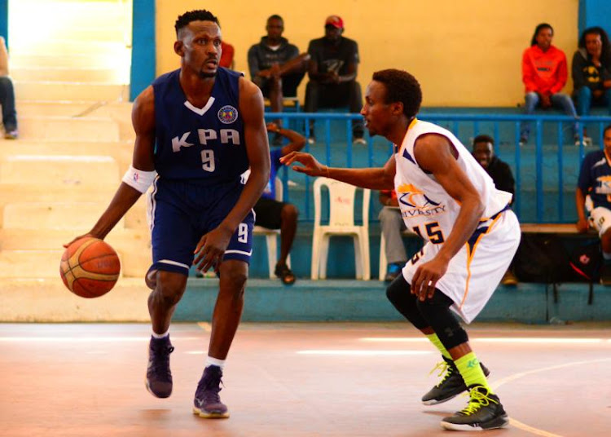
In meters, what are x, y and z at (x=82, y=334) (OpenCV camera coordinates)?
(-1.72, 0.90, 8.49)

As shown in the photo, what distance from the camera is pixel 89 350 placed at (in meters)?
7.47

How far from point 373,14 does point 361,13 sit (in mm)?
164

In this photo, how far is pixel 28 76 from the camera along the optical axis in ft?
43.0

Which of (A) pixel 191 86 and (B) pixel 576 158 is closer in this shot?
(A) pixel 191 86

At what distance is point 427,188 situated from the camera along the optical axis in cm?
481

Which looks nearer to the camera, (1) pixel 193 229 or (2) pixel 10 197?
(1) pixel 193 229

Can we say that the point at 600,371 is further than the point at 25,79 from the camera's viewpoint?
No

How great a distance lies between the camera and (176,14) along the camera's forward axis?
13578 mm

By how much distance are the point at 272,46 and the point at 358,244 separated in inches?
126

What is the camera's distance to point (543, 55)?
42.5 feet

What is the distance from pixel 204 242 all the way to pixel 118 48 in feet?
31.1

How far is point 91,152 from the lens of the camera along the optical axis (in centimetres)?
1145

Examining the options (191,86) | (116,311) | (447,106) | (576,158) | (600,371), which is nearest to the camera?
(191,86)

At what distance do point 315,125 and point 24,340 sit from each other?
530 centimetres

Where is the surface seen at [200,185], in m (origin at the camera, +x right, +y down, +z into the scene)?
(-0.49, -0.15, 5.05)

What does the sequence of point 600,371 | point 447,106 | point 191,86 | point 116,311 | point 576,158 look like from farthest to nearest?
point 447,106, point 576,158, point 116,311, point 600,371, point 191,86

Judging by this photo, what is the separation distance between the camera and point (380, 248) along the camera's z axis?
10.3 metres

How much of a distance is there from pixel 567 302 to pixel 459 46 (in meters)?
5.22

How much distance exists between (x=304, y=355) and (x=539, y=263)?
345 cm

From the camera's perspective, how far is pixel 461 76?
14.2 m

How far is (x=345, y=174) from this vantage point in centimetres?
529

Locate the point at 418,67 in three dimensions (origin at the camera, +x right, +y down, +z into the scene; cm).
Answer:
(145, -195, 1414)
